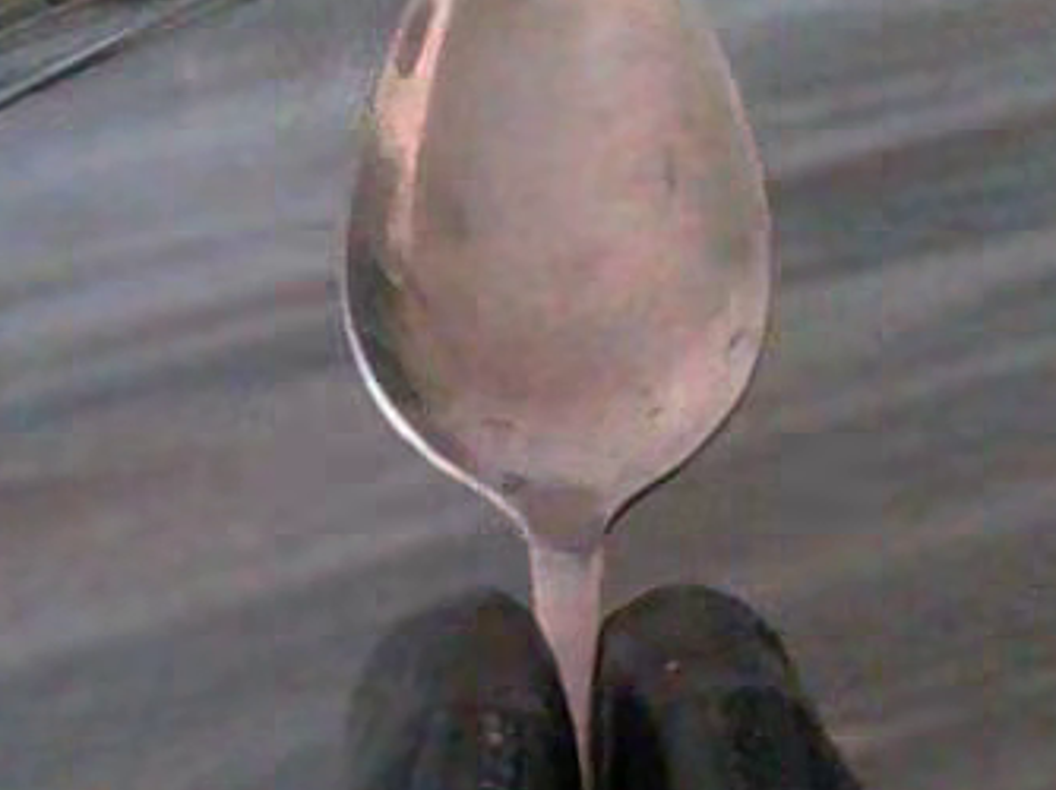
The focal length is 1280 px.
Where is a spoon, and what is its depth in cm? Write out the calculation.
Location: (554, 188)
Edges: (345, 259), (735, 401)
Apparent size = sqrt((735 - 345)^2 + (401 - 259)^2) = 415 px
Actual size ≈ 4.0 cm
Depth = focal length * actual size / apparent size = 1280 * 4.0 / 415 = 12.3 cm
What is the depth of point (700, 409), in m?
0.124
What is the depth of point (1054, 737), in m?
0.120
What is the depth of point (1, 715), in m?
0.145
